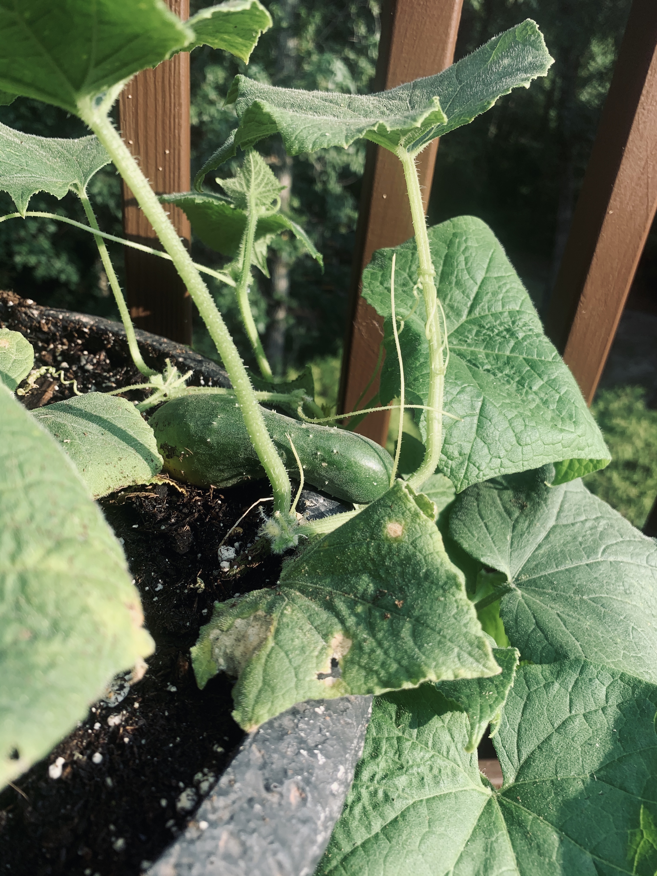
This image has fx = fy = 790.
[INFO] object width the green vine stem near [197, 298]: 0.7 centimetres.
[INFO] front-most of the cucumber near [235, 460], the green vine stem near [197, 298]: The green vine stem.
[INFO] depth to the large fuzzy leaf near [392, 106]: 33.3 centimetres.
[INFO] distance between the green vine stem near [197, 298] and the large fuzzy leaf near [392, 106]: 12.2 centimetres.
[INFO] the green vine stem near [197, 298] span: 17.7 centimetres.
